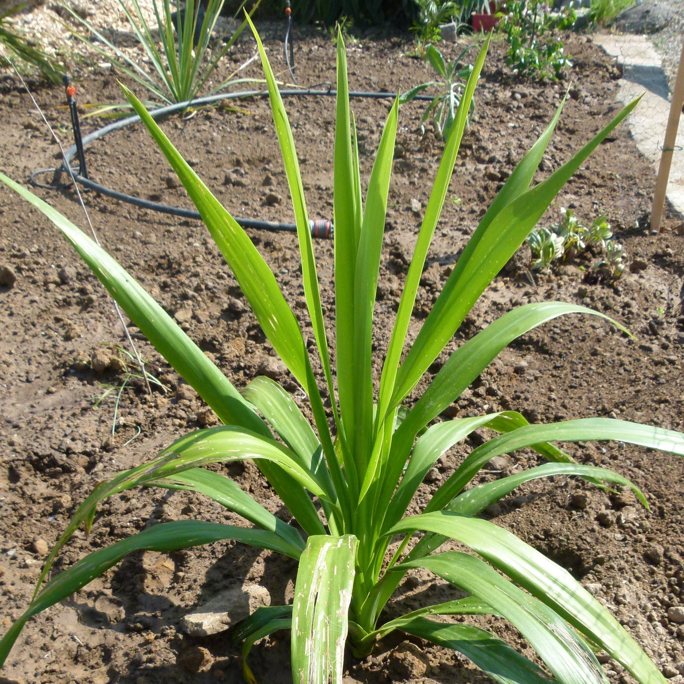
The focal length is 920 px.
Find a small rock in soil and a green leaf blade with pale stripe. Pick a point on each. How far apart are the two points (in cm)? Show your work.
Small rock in soil: at (226, 610), depth ≈ 117.9 cm
Green leaf blade with pale stripe: at (425, 246), depth ≈ 102.0 cm
Gap across the image ≈ 50.9 cm
Depth gap = 117.9 − 102.0 = 15.9 cm
Distance = √(gap across the image² + depth gap²) = √(50.9² + 15.9²) = 53.3 cm
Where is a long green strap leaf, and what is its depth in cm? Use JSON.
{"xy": [305, 273], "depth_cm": 107.5}
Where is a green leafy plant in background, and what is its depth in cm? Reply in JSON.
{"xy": [576, 244], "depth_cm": 198.7}
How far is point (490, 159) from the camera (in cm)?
246.6
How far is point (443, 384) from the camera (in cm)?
108.3
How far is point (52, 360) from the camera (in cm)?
163.3
